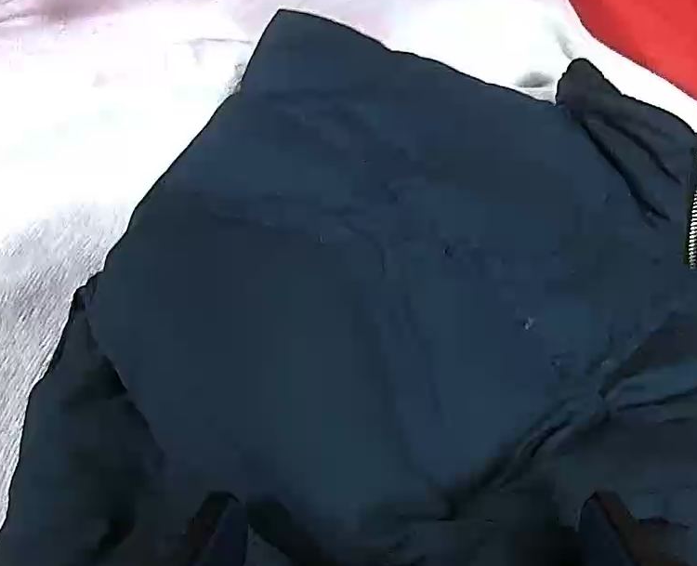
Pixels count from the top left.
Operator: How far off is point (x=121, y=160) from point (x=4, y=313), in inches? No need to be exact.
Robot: 3 inches
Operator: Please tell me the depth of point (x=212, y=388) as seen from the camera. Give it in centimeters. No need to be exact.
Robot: 15 centimeters
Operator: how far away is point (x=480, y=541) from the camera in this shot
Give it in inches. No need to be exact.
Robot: 5 inches
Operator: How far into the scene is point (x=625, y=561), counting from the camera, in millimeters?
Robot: 82 millimeters
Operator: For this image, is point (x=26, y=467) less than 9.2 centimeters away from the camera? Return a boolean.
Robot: False
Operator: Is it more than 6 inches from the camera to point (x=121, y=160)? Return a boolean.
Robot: True
